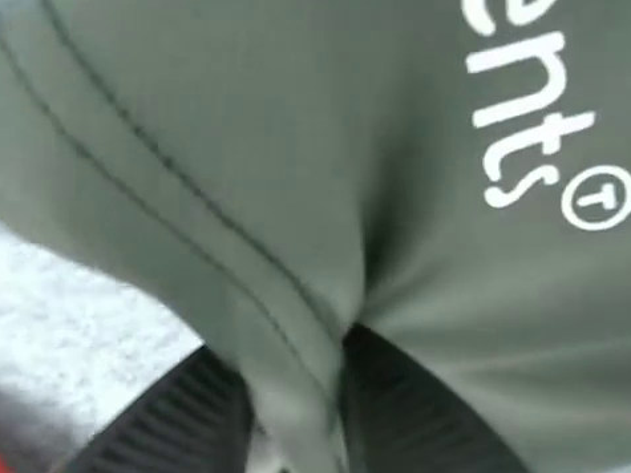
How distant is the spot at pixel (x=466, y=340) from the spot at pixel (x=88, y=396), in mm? 83 millimetres.
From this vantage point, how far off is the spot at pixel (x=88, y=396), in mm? 129 millimetres.
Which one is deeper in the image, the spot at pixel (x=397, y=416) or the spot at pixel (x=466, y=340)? The spot at pixel (x=466, y=340).
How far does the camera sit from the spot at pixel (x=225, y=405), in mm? 102 millimetres.
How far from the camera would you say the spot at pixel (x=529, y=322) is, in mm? 137 millimetres.
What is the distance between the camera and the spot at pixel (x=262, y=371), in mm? 111 millimetres.
